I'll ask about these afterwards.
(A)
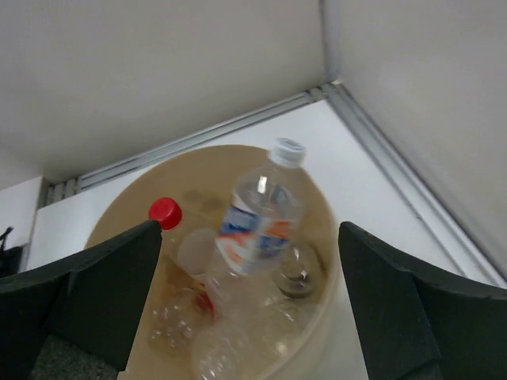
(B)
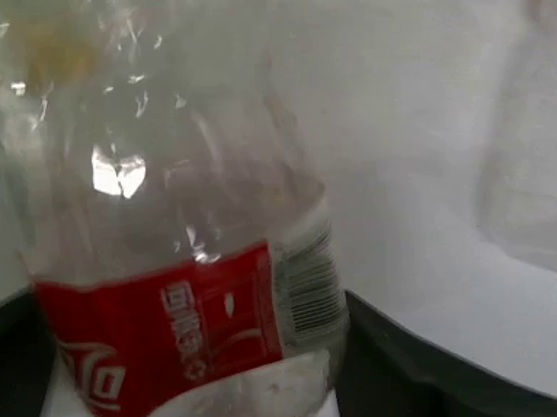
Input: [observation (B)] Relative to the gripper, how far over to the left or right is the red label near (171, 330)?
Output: Left: 0.002 m.
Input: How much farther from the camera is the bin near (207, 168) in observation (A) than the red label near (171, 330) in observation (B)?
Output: 0.233 m.
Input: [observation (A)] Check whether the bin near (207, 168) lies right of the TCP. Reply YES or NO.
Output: NO.
